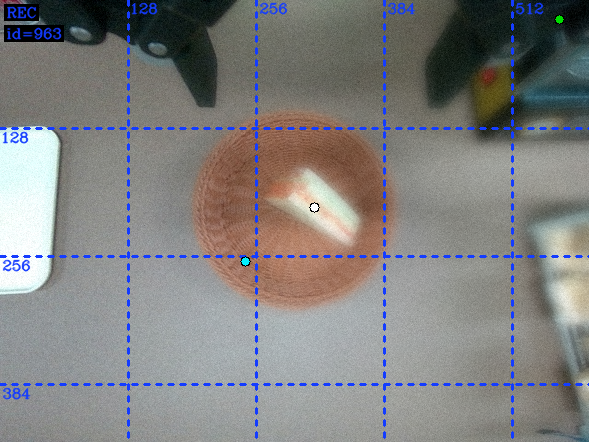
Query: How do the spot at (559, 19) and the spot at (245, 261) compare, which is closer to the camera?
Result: spot at (559, 19)
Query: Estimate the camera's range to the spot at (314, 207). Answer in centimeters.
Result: 46.4
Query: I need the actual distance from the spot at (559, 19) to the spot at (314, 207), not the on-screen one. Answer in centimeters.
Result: 37.0
